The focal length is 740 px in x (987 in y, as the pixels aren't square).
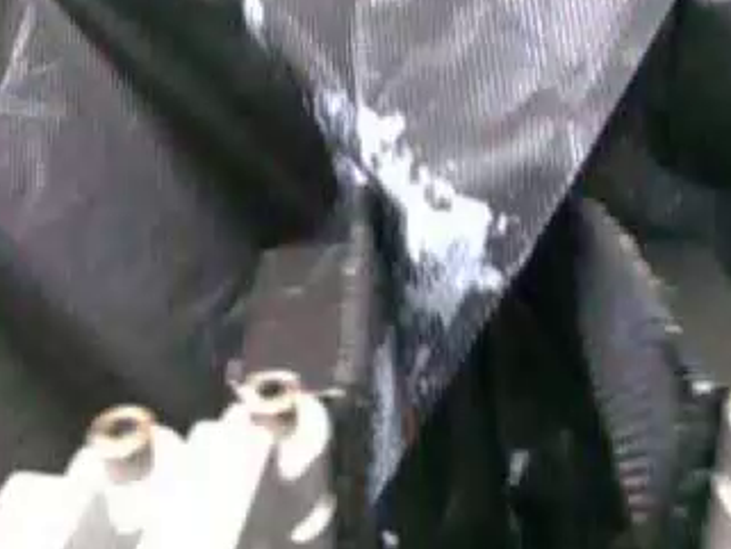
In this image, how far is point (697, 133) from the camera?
0.474 feet

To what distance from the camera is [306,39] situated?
5.19 inches

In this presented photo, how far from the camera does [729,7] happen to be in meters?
0.130

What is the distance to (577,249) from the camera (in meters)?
0.128

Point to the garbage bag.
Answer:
[461,67]
